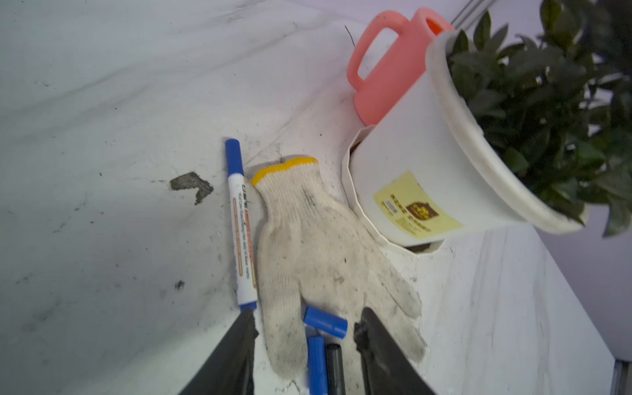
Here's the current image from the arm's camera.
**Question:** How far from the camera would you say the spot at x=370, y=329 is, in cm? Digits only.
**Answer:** 8

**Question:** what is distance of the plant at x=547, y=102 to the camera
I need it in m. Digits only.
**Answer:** 0.13

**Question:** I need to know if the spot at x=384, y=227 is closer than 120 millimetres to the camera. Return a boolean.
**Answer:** False

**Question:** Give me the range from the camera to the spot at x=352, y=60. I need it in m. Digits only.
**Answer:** 0.30

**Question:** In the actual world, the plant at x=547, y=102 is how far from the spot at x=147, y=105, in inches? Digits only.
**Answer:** 11

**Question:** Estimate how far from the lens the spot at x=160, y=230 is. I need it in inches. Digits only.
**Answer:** 6

